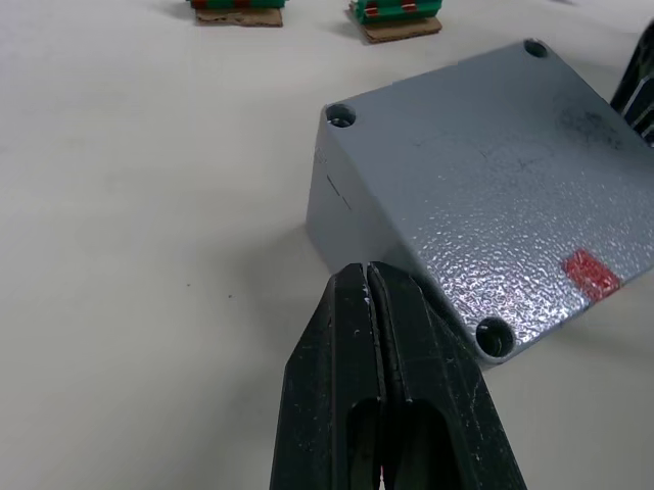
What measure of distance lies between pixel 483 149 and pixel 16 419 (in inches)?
5.48

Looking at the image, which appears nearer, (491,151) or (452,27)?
(491,151)

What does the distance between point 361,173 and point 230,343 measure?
0.07 meters

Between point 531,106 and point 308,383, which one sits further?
point 531,106

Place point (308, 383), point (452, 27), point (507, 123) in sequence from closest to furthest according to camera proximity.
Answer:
1. point (308, 383)
2. point (507, 123)
3. point (452, 27)

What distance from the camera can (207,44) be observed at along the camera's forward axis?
0.18 meters

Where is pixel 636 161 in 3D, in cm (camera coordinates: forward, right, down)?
(10.7, 8.4, -2.2)

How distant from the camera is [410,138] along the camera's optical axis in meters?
0.10

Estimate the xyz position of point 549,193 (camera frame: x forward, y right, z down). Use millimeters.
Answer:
(99, 55, -12)

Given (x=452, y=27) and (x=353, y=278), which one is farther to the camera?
(x=452, y=27)

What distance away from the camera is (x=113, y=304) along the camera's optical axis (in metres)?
0.12

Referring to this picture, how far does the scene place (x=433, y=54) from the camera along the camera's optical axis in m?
0.20

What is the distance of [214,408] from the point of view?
0.366 feet

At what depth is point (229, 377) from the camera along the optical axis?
11.6 centimetres

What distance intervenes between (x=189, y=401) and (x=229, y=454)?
18mm

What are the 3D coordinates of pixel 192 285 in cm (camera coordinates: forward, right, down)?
(12.6, -4.2, 1.4)

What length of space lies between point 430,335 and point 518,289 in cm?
3.0

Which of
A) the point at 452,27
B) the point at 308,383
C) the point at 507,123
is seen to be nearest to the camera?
the point at 308,383

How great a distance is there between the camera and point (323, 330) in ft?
0.23

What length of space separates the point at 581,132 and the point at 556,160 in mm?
15

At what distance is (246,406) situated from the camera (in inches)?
4.45

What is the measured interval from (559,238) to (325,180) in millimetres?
60

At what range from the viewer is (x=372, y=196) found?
9.3 cm
